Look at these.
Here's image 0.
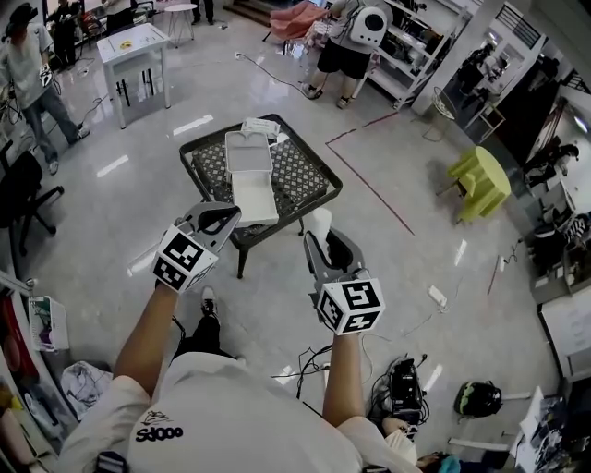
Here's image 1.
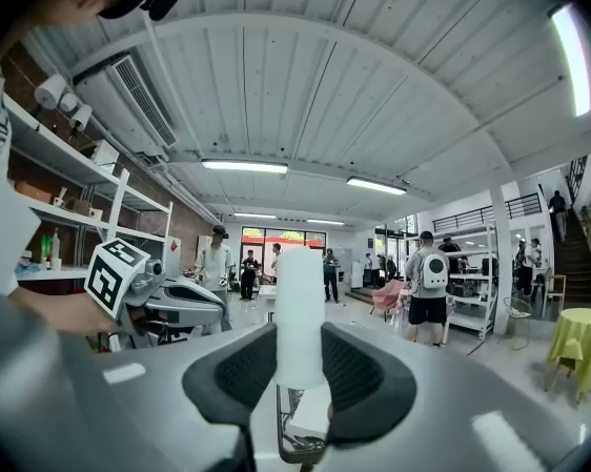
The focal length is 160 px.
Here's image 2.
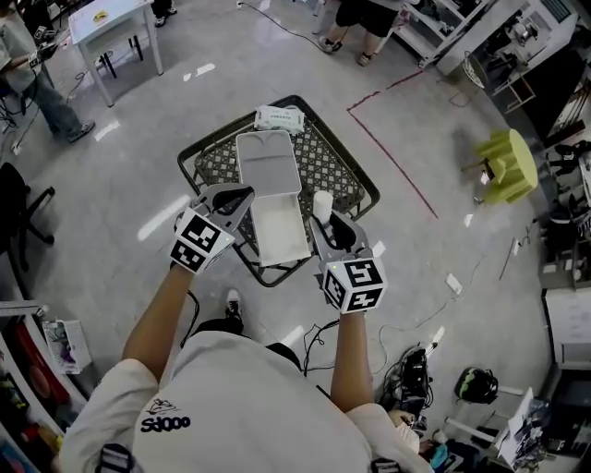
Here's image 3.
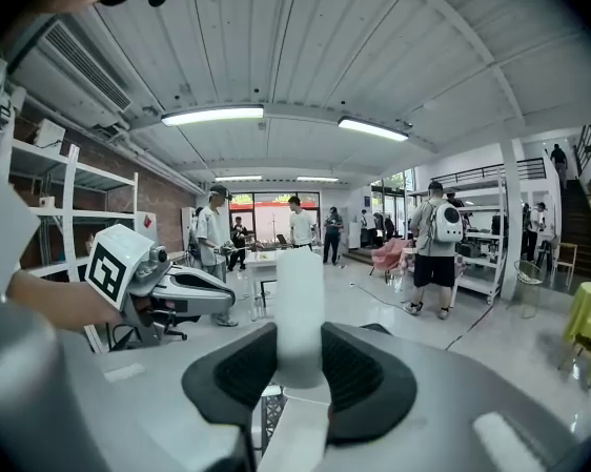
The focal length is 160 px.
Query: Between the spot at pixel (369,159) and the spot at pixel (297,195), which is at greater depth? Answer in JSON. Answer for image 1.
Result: {"result": "spot at pixel (297,195)"}
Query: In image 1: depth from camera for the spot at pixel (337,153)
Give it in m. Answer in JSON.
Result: {"result_m": 2.22}
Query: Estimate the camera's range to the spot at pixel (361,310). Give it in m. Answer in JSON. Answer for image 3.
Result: {"result_m": 1.94}
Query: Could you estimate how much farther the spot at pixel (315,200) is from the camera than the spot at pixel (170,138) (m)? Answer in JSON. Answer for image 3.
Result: {"result_m": 2.83}
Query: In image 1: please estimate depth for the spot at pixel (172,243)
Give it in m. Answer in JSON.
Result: {"result_m": 2.13}
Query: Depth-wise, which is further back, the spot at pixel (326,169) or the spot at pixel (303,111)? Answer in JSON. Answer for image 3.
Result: {"result": "spot at pixel (326,169)"}
